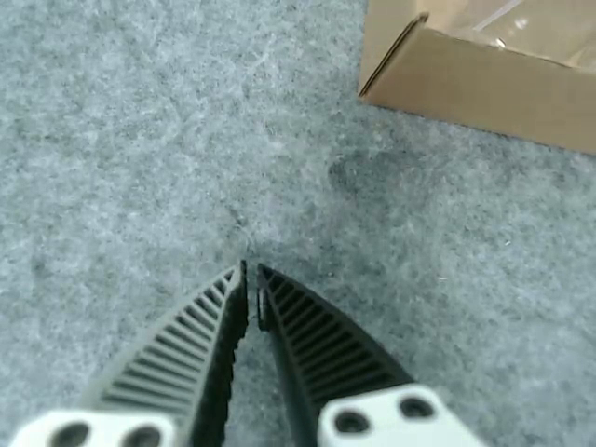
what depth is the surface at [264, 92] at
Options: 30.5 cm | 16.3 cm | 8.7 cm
16.3 cm
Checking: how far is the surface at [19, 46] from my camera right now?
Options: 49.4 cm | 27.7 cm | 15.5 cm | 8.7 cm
15.5 cm
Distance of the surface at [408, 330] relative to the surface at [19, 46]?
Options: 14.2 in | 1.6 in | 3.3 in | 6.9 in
6.9 in
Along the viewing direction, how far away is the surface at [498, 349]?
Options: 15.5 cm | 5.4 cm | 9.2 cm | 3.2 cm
15.5 cm
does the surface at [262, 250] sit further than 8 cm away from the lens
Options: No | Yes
Yes
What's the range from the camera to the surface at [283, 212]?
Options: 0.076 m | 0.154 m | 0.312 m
0.154 m
